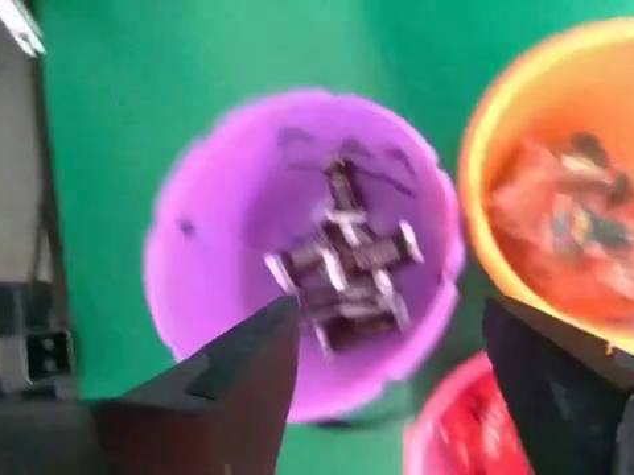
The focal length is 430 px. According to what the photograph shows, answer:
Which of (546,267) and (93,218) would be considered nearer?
(546,267)

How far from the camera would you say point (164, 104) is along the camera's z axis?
0.423 m

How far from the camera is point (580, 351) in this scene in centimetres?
6.9

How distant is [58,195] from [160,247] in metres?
0.250

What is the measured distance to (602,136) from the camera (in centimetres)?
25.7

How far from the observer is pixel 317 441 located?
1.120 feet

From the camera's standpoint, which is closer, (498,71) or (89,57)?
(498,71)

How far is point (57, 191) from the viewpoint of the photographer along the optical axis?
0.441m

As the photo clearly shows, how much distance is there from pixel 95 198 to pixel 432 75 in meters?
0.332

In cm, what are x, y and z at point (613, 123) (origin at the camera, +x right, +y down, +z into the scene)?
(18.6, -7.2, 25.1)

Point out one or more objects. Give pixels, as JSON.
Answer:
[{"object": "purple bucket", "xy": [299, 251]}]

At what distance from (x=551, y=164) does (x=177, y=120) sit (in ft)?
1.072

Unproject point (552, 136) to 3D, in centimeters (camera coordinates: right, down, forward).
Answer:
(15.0, -6.4, 25.9)

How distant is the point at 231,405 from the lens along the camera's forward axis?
0.063 meters

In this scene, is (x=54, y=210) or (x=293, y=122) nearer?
(x=293, y=122)

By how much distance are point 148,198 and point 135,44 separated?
160 mm

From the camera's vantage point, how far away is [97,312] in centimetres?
41.1

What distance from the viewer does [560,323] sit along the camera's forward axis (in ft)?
0.268
